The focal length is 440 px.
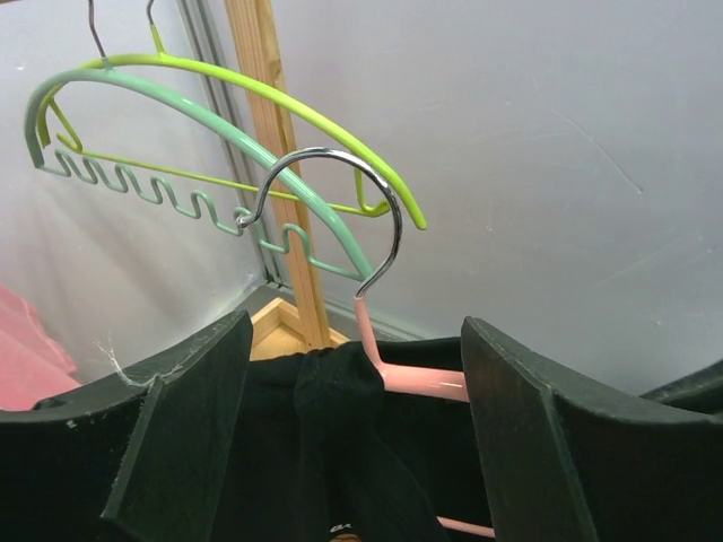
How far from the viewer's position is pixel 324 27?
1.790 ft

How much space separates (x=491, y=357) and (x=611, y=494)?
0.176 ft

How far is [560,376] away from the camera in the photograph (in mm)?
92

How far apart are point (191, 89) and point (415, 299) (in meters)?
0.48

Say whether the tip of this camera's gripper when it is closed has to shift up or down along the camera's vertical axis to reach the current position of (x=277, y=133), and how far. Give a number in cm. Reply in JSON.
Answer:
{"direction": "up", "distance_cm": 15.7}

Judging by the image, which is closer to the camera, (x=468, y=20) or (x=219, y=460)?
(x=219, y=460)

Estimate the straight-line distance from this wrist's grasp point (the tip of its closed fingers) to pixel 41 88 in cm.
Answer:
38.6

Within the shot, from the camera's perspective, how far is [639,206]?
0.47 metres

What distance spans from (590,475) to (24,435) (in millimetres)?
76

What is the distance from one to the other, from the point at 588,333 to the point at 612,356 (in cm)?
4.8

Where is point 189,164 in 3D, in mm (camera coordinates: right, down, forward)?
(-273, -172, 697)

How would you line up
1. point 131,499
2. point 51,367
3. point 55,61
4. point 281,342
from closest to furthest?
point 131,499
point 51,367
point 55,61
point 281,342

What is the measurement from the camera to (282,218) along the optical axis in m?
0.54

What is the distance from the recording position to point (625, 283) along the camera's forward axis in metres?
0.54

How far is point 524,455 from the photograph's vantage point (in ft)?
0.30

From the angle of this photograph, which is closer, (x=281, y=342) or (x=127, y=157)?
(x=127, y=157)

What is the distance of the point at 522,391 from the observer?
94mm

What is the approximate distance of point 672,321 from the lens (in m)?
0.53

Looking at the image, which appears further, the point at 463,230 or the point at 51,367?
the point at 463,230

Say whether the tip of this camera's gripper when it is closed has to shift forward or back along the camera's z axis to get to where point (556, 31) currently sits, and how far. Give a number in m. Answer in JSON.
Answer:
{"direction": "forward", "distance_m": 0.268}

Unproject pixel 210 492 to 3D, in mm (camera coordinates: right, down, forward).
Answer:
(-38, 56, 112)

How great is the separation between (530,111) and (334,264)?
1.472 feet

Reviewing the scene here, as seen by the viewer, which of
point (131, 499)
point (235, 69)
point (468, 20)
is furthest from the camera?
point (235, 69)

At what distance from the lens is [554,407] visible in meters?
0.08

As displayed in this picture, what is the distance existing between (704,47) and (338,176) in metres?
0.45

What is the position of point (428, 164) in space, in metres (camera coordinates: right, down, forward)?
(0.088, -0.143, 0.584)

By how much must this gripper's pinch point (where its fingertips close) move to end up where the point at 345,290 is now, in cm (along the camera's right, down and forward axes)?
(-3.0, 1.7, 70.2)
